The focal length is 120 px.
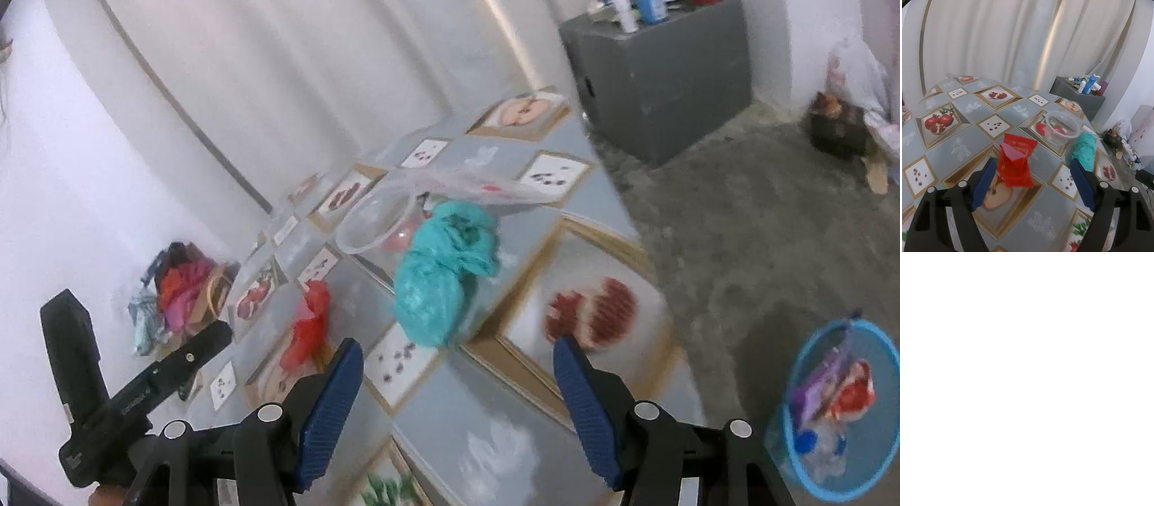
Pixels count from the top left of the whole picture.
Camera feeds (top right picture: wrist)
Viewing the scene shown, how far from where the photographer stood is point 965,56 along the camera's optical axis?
31.46 inches

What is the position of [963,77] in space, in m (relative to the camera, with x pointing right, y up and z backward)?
(-0.289, 0.218, -0.448)

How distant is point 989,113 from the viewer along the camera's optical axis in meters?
0.307

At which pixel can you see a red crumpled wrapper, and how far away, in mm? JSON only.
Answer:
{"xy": [1016, 161], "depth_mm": 195}

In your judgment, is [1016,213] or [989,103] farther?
[989,103]

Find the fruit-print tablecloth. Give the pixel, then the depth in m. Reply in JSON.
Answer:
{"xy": [954, 143], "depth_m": 0.212}

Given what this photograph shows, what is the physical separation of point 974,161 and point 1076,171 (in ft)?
0.588

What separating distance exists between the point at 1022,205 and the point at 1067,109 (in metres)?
0.366

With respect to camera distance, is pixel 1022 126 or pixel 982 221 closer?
pixel 982 221

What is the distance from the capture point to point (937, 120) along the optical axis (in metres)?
0.240

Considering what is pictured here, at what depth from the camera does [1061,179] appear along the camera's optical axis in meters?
0.213

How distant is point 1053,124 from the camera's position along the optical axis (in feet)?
1.111

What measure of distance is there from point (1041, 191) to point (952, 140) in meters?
0.205

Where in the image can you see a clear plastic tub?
(1061, 128)

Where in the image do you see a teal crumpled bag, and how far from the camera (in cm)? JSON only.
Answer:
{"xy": [1083, 153], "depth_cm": 22.3}

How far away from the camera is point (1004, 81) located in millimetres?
1055

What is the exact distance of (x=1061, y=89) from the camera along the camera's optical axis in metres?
0.975

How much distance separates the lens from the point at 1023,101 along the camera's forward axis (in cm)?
39.0

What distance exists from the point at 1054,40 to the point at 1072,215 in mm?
1062

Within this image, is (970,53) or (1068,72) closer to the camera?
(970,53)

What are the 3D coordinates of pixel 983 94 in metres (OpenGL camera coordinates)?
(-0.150, 0.106, -0.372)
